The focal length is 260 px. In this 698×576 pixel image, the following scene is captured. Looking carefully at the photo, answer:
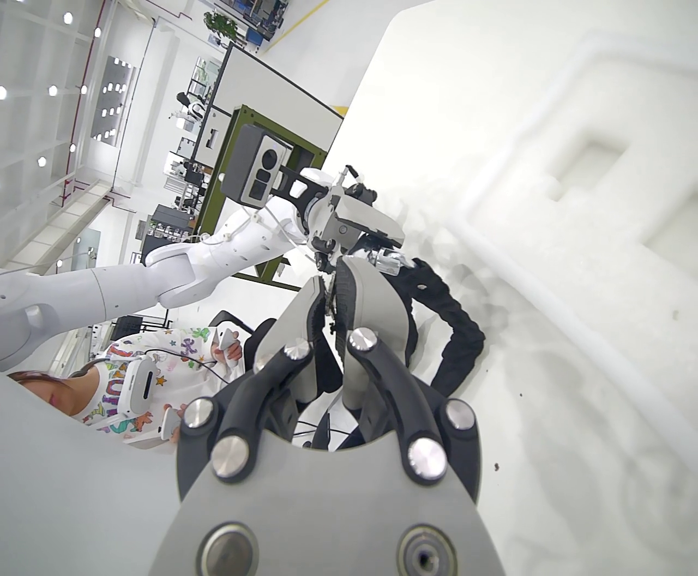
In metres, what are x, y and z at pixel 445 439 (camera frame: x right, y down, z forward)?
(0.027, 0.042, 0.064)

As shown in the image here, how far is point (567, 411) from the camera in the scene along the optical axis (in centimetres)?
19.3

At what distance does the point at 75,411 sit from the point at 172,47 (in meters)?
6.55

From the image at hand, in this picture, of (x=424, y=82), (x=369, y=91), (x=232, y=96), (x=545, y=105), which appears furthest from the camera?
(x=232, y=96)

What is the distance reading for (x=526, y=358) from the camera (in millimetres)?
226

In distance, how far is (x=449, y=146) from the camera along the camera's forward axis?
0.34m

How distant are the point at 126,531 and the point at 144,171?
23.152 ft

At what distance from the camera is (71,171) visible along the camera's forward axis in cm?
487.2

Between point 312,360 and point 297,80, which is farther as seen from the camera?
point 297,80

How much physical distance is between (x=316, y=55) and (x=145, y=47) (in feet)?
13.72

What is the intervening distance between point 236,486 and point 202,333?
3.293 feet

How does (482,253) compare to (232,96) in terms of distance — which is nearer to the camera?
(482,253)

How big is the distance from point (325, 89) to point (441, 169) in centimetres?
255.3

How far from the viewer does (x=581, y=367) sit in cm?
19.2

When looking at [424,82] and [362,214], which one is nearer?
[362,214]

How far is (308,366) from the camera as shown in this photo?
82 mm

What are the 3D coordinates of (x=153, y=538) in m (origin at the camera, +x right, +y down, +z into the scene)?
(-0.198, 0.279, 0.246)

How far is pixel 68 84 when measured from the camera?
12.667 ft

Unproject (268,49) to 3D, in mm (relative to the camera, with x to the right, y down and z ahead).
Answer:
(-1353, -4266, 4640)

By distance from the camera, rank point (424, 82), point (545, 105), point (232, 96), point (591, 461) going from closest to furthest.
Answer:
point (591, 461) → point (545, 105) → point (424, 82) → point (232, 96)

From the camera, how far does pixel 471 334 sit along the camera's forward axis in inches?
9.55

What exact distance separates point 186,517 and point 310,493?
0.02 metres

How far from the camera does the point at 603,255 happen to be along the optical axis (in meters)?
0.17
